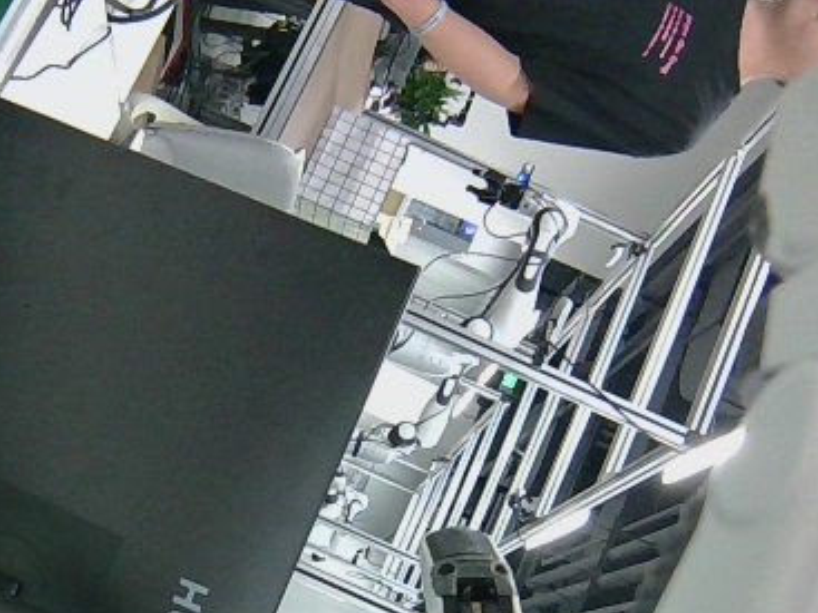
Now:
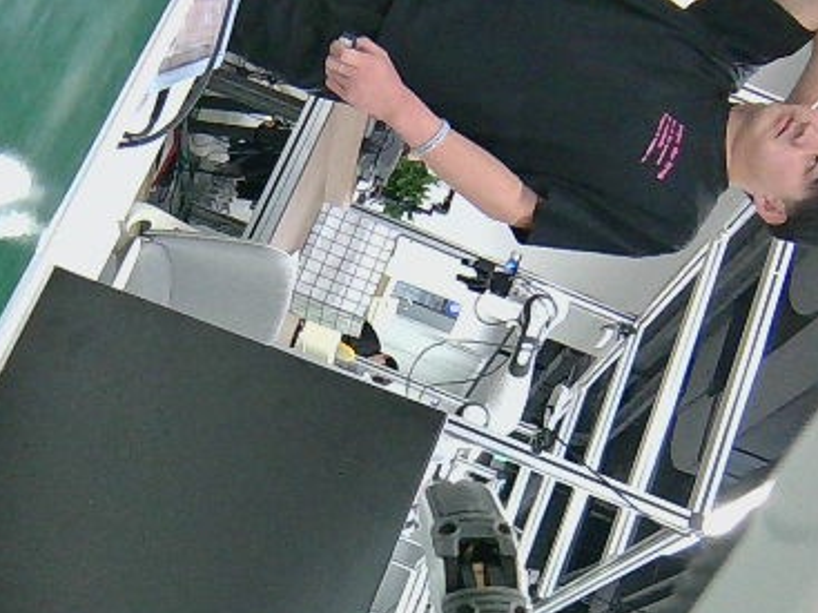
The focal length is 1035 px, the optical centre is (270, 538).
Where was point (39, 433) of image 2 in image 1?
[26, 281]
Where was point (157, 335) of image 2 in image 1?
[142, 185]
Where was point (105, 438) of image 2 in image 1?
[90, 286]
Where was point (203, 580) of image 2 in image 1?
[182, 427]
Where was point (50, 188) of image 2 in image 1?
out of view
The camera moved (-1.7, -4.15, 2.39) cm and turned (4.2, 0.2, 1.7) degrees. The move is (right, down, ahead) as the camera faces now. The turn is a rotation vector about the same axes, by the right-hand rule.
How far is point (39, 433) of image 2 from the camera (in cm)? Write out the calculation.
Same point in image 1: (26, 281)
Lens distortion: small
Without the rotation = (26, 281) rotated by (-4.2, -0.2, -1.7) degrees = (20, 367)
Shift in y = 367 - 433 = -66 px
Pixels from centre = 367 - 538 = -171 px
Depth = (focal length × move down - pixels from centre × move ahead) / shift = (1035 × (-4.15) - (-171) × 2.39) / (-66) = (-4295.25 - (-408.69)) / (-66) = -3886.56 / (-66) = 58.9 cm
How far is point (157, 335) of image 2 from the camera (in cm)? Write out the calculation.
Same point in image 1: (142, 185)
Lens distortion: small
Without the rotation = (142, 185) rotated by (-4.2, -0.2, -1.7) degrees = (132, 272)
Shift in y = 272 - 335 = -63 px
Pixels from centre = 272 - 538 = -266 px
Depth = (focal length × move down - pixels from centre × move ahead) / shift = (1035 × (-4.15) - (-266) × 2.39) / (-63) = (-4295.25 - (-635.74)) / (-63) = -3659.51 / (-63) = 58.1 cm
